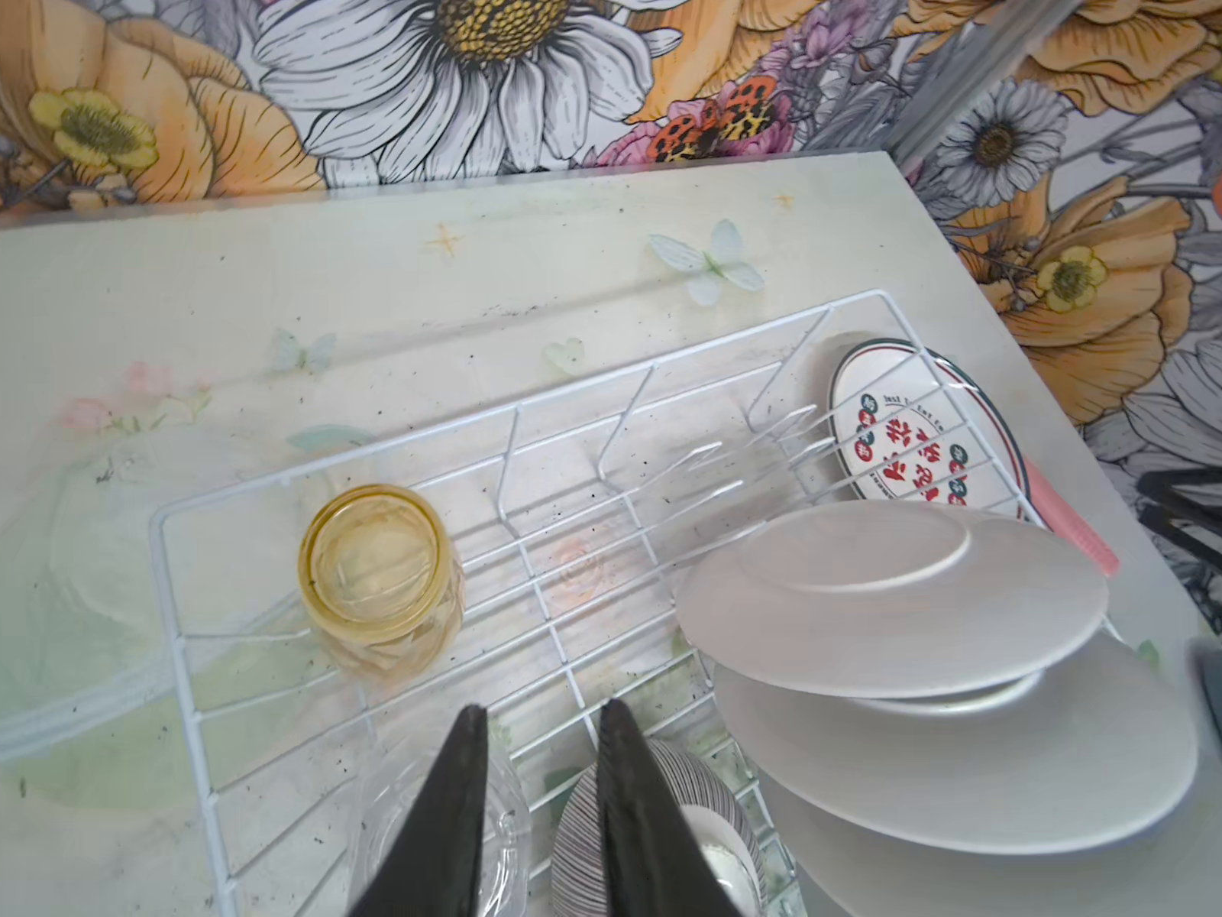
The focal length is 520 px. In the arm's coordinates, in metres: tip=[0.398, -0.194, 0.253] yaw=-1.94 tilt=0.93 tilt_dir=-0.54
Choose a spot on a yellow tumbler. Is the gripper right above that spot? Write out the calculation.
Yellow tumbler: pixel (379, 571)
Where the gripper would land: (451, 719)
Offset right in the picture ≈ -0.042 m
Offset up in the picture ≈ 0.053 m
Picture right, in the arm's axes = (cos(yaw), sin(yaw)) = (cos(-1.94), sin(-1.94)) = (-0.361, -0.933)
Picture up, in the arm's axes = (-sin(yaw), cos(yaw)) = (0.933, -0.361)
Move = offset right × picture right + offset up × picture up = -0.042 × (-0.361, -0.933) + 0.053 × (0.933, -0.361) = (0.065, 0.020) m
New position = tip + move = (0.398, -0.194) + (0.065, 0.020) = (0.463, -0.174) m
Length of the move = √(0.065² + 0.020²) = 0.068 m
Lined up (within 0.02 m)? 0.068 ≥ 0.02, so no
